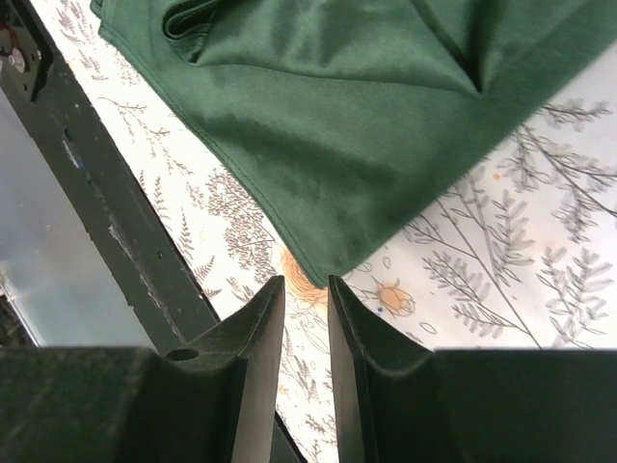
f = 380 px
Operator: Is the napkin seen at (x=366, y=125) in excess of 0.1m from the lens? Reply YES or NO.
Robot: YES
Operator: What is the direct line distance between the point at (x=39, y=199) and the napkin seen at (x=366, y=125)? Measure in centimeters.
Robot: Around 42.4cm, point to point.
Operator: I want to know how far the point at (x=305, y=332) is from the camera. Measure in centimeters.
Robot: The camera is 24.8cm from the point at (x=305, y=332).
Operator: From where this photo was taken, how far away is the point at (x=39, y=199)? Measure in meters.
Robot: Approximately 0.430m.
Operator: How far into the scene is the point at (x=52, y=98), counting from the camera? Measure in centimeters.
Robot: Looks like 33.5cm.
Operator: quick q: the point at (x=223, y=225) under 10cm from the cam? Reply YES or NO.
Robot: NO
